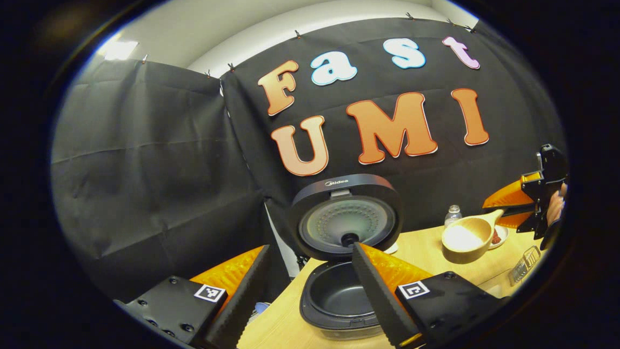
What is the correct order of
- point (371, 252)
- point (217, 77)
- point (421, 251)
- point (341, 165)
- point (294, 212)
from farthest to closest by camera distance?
point (217, 77) > point (341, 165) > point (421, 251) > point (294, 212) > point (371, 252)

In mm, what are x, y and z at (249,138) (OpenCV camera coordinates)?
(-376, -257, 1010)

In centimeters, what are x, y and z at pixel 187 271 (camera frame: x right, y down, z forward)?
(-48.8, 44.3, 45.3)

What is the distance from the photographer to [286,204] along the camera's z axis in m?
1.082

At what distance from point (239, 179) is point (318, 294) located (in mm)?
811

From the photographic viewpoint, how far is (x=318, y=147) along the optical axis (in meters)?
0.828

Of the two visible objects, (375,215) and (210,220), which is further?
(210,220)

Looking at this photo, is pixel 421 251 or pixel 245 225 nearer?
pixel 421 251

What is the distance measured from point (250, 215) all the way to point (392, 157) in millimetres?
824

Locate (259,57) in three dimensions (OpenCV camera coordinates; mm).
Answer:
(-328, -883, 868)

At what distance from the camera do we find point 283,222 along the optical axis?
1.121 m

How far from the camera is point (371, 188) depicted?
26.8 centimetres

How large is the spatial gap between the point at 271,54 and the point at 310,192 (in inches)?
42.43

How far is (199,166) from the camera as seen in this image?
706 millimetres

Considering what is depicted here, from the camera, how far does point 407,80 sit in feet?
1.873

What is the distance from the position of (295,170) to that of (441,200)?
0.772 meters

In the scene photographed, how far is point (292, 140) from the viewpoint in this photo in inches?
35.02

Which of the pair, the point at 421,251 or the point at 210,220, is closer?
the point at 421,251

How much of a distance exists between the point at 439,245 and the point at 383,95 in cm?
74.1

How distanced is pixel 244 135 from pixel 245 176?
0.295 m

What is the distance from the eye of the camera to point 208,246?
605 mm

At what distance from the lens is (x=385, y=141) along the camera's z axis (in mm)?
668

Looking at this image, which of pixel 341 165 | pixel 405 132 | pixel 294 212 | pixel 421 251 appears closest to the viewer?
pixel 294 212
